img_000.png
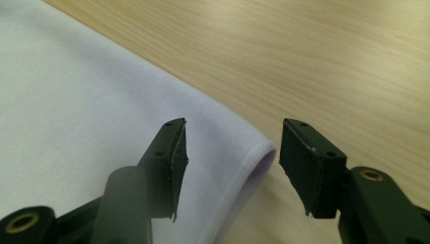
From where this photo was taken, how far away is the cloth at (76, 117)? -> 16.5 cm
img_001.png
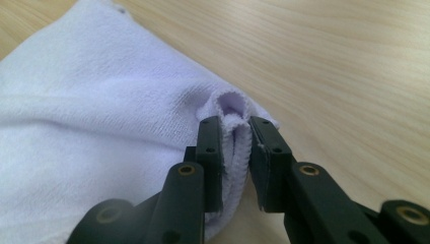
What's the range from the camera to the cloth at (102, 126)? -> 11.8 cm
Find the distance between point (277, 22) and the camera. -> 17.8 cm
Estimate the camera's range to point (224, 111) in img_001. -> 10.5 cm
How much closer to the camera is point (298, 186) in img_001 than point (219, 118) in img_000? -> 8.3 cm
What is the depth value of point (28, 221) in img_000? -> 5.2 cm
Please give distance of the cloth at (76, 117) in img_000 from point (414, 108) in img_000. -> 24.2 cm
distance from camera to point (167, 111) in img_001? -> 11.2 cm
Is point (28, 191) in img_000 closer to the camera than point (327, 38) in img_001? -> yes
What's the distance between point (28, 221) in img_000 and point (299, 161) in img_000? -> 8.3 cm
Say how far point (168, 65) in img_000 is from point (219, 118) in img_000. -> 7.3 cm
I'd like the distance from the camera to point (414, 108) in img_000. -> 15.2 cm
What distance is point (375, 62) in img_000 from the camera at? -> 17.4 cm
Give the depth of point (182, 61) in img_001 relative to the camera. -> 14.8 cm
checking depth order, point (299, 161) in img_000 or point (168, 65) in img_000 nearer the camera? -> point (299, 161) in img_000
